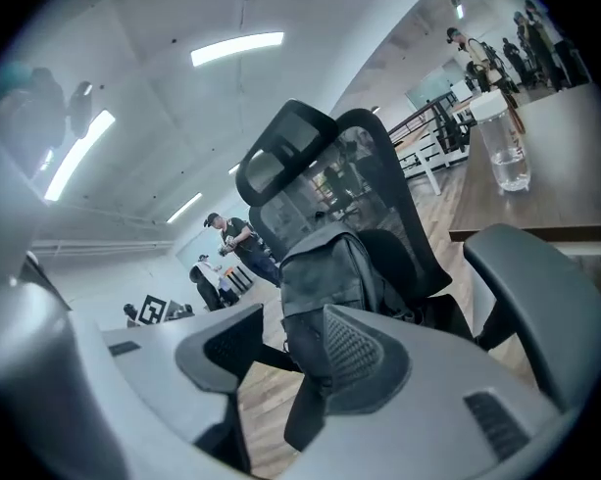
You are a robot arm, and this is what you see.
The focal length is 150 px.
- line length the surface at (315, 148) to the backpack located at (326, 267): 0.30 metres
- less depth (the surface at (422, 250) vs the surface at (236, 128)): the surface at (422, 250)
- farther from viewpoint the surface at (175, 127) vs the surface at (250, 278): the surface at (250, 278)
